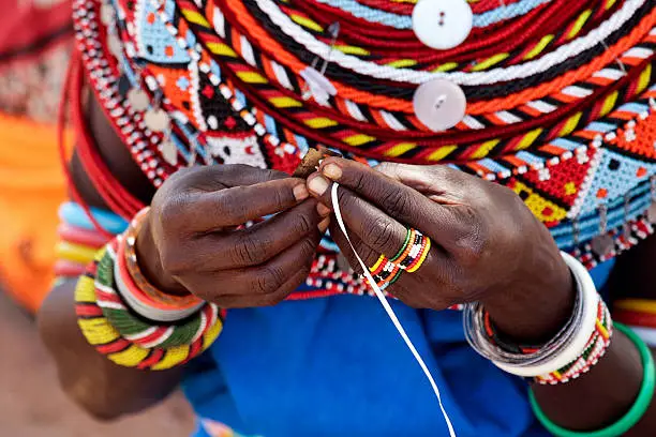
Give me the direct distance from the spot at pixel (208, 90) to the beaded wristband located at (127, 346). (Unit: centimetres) 13.4
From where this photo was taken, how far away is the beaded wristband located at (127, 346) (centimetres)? 65.8
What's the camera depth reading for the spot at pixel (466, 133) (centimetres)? 62.5
